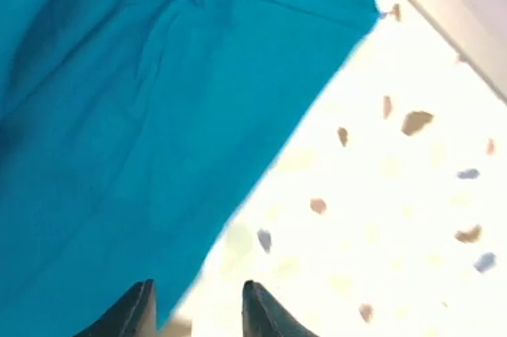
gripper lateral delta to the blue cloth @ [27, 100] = 0.065 meters to the left.
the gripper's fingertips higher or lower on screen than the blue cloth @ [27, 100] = Lower.
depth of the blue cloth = 0.201 meters.
